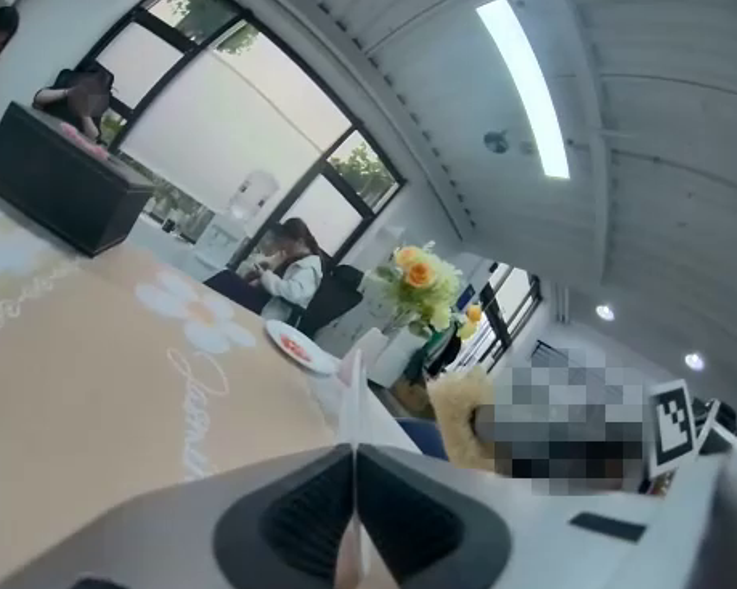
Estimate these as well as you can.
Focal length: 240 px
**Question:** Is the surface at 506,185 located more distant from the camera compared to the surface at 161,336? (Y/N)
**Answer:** Y

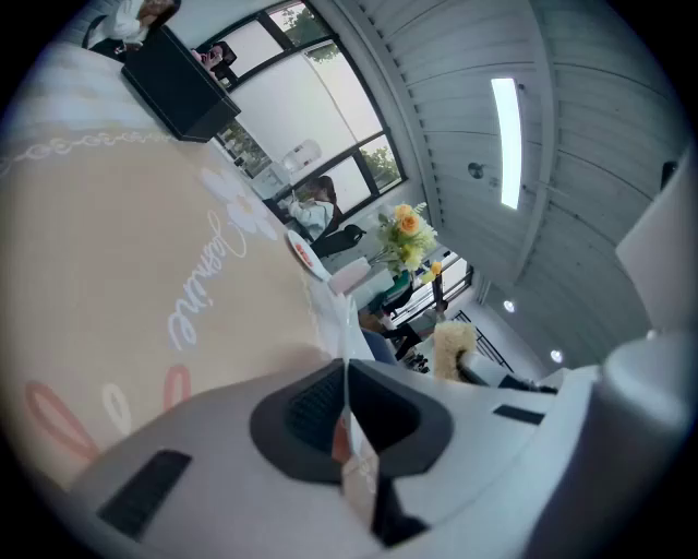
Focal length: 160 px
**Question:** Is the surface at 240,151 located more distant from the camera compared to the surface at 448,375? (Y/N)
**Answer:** Y

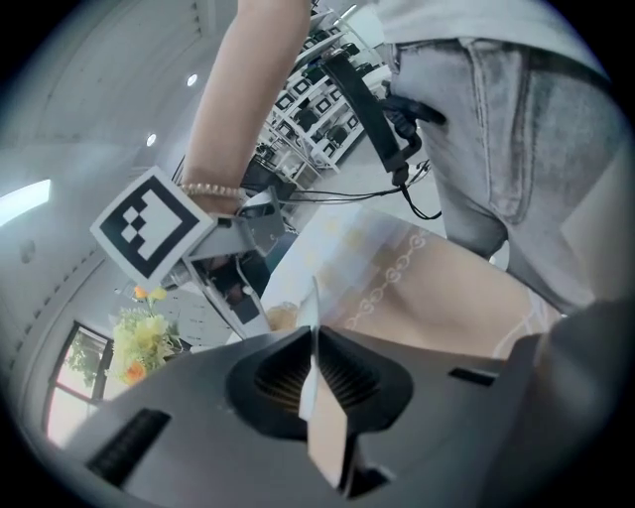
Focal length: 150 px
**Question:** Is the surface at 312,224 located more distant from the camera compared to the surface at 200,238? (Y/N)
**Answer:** Y

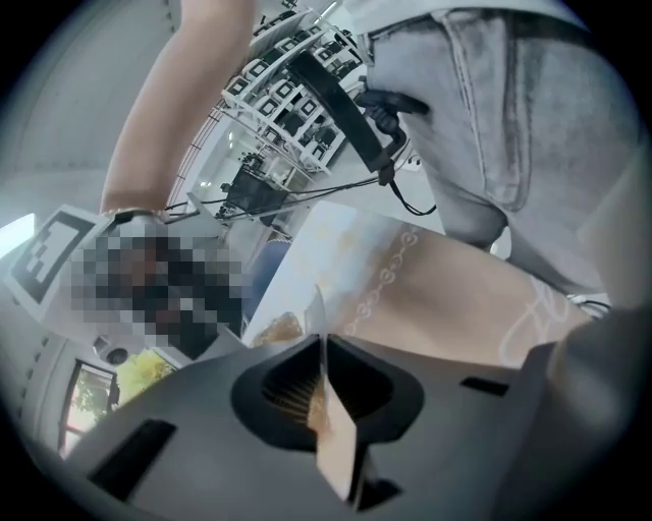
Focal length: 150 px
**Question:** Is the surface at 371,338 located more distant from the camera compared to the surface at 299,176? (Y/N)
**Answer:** N

